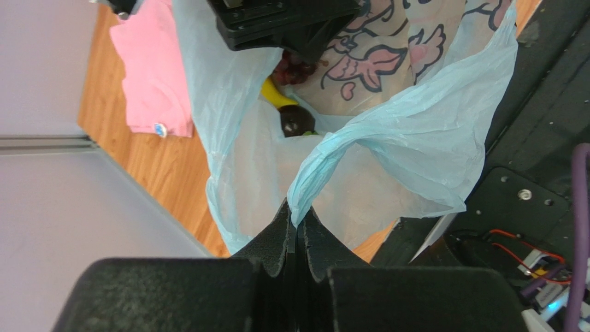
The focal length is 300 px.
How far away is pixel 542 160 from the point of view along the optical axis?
279 millimetres

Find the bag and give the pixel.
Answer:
[325,166]

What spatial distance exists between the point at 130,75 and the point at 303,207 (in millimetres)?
565

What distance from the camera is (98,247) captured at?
0.504m

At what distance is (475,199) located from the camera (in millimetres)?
305

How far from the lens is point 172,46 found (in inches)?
18.93

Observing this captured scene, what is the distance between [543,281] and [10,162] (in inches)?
33.79

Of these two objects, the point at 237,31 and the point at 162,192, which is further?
the point at 162,192

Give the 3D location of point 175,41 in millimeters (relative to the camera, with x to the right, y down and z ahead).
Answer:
(-197, -203, 475)

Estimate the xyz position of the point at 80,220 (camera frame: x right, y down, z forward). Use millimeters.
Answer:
(-395, 94, 536)

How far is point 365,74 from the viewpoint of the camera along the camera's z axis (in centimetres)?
35.0

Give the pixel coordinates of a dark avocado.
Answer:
(296, 119)

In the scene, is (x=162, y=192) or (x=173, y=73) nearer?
(x=173, y=73)

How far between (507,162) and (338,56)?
0.216 m

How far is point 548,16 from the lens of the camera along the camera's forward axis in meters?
0.271

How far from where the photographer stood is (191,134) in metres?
0.502

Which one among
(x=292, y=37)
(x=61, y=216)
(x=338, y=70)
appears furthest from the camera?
(x=61, y=216)

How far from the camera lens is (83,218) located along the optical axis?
0.542 metres

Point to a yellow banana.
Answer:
(275,97)

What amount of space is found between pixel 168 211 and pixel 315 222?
1.834 ft
